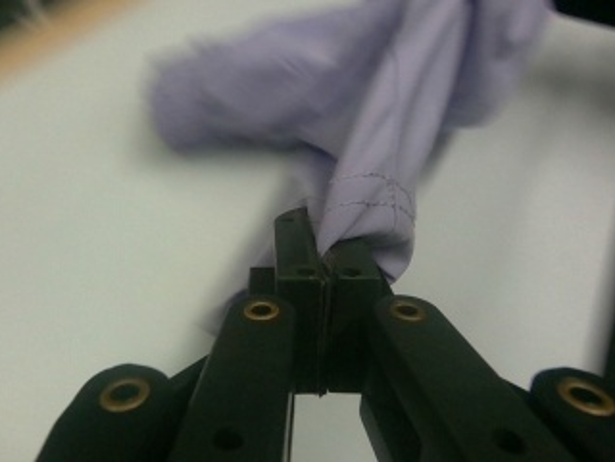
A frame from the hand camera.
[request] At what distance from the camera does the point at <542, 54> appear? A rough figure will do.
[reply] 0.38 m
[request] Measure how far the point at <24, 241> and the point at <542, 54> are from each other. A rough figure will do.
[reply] 0.43 m
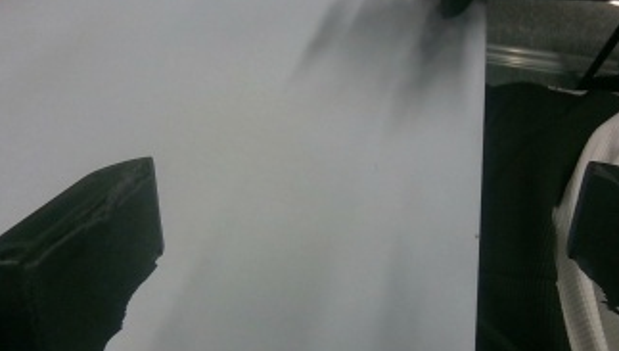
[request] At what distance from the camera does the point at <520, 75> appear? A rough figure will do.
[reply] 1.16 m
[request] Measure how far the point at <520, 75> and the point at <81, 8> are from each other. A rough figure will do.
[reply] 1.13 m
